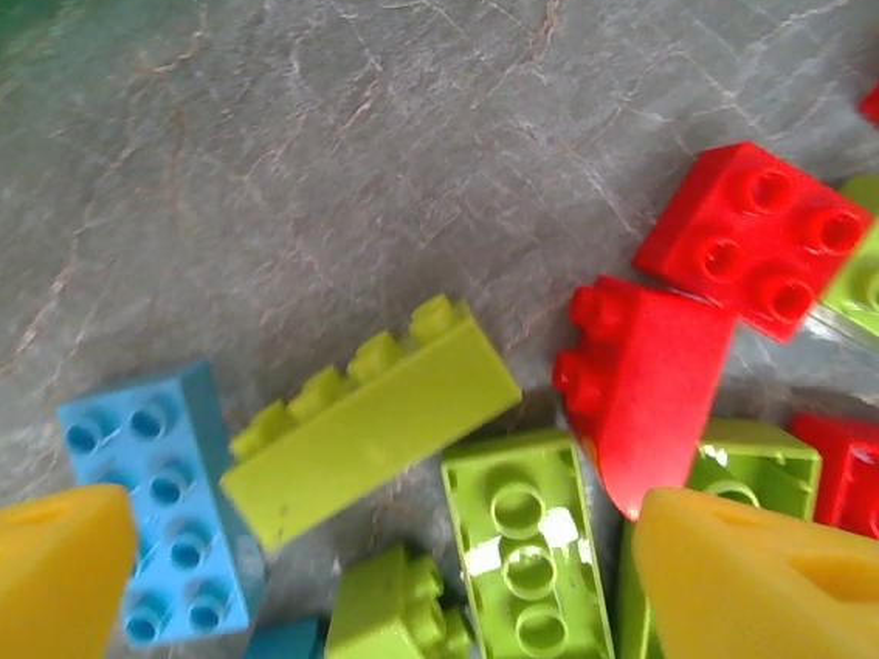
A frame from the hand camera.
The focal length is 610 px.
[request] To get the blue brick seen at (151, 434) sliding away from the lime green lego seen at (411, 394), which side of it do I hit, left or right, camera view?
[reply] right
[request] From the camera's view, would pushing the blue brick seen at (151, 434) on its left side make it slide toward the green brick seen at (512, 487)?
[reply] yes
